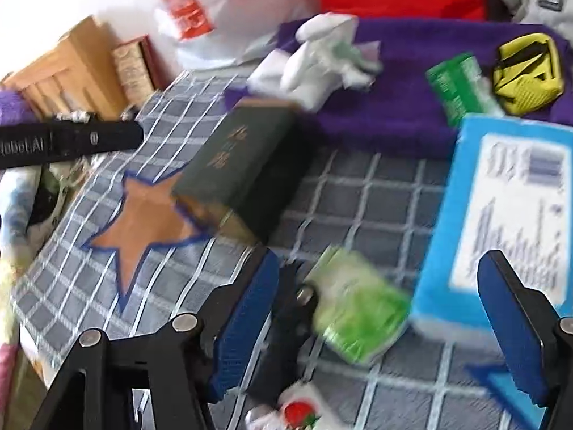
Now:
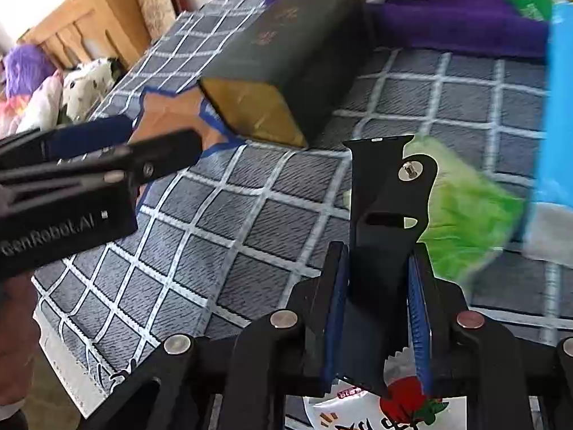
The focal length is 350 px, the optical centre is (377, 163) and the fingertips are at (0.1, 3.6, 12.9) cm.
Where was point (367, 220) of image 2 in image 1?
[278, 321]
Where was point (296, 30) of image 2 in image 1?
[244, 154]
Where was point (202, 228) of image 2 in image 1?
[185, 310]
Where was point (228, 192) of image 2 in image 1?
[202, 282]
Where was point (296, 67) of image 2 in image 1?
[246, 190]
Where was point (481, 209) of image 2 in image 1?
[381, 309]
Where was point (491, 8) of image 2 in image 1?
[410, 118]
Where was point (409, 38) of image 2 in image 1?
[345, 141]
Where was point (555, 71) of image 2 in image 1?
[447, 197]
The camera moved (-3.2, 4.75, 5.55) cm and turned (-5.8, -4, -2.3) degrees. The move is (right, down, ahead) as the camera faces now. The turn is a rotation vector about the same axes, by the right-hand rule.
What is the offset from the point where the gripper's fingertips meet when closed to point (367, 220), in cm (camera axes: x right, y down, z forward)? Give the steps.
In image 1: (278, 321)
Lens distortion: too large to triangulate
Depth by eye ≈ 12.7 cm
Right of the camera = (x - centre x) * depth / focal length = (367 - 377) * 12.7 / 350 = -0.4 cm
Down from the camera = (y - centre y) * depth / focal length = (220 - 163) * 12.7 / 350 = 2.1 cm
Offset = (right, down, depth) - fingertips = (-0.4, 2.1, 12.7) - (0.1, 3.6, 12.9) = (-0.5, -1.5, -0.2) cm
Between the fingers? maybe
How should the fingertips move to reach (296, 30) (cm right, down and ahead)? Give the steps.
In image 1: (244, 154)
Lens distortion: too large to triangulate
Depth by eye ≈ 21.0 cm
Right of the camera ≈ -5.2 cm
Down from the camera ≈ -8.6 cm
Offset = (right, down, depth) - fingertips = (-5.2, -8.6, 21.0) - (0.1, 3.6, 12.9) = (-5.3, -12.2, 8.1) cm
Between the fingers? no
